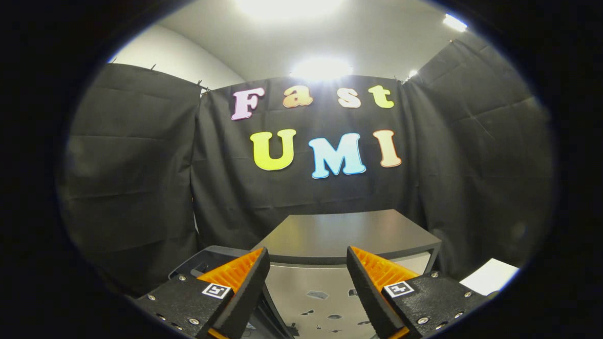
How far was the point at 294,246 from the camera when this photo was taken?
31.3 centimetres

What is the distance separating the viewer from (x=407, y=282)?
0.057 meters

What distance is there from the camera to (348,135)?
3.511 ft

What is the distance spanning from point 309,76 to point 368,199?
4.008 feet

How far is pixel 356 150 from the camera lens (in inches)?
41.02

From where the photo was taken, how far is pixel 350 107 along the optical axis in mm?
1120

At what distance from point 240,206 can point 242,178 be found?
21.6 centimetres

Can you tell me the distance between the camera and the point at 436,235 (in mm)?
669

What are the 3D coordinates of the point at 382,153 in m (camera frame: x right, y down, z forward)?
(0.525, -0.128, 1.006)

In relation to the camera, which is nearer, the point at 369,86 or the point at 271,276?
the point at 271,276

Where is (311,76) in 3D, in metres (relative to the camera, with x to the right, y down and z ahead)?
(0.072, -0.923, 1.239)

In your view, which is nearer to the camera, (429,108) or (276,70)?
(429,108)

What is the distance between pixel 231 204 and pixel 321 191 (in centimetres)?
61.0

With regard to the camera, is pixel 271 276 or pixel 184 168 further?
pixel 184 168

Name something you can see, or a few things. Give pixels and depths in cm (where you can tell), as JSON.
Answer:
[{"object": "washing machine", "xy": [337, 255], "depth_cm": 25.3}, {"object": "dark basket", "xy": [204, 263]}, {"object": "flat dark lid", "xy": [345, 235], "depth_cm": 33.9}]

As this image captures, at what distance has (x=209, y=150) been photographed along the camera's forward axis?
3.496ft

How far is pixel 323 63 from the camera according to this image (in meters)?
2.337

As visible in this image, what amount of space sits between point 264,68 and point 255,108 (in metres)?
1.965
